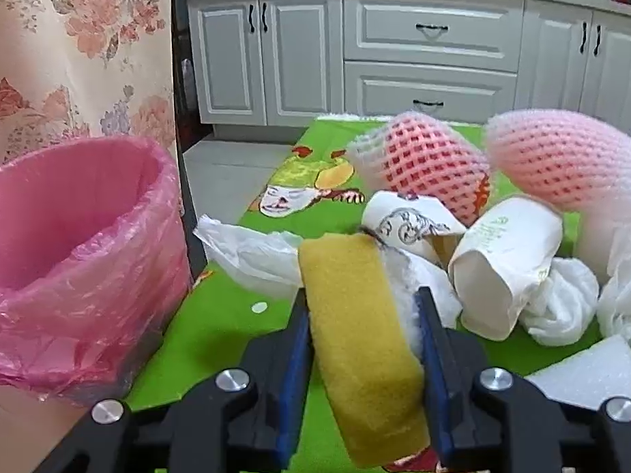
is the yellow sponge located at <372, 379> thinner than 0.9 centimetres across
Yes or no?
No

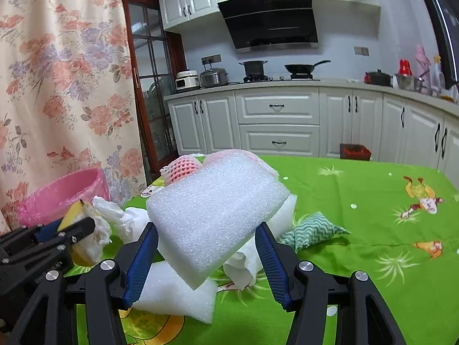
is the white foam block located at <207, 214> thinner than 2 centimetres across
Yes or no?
No

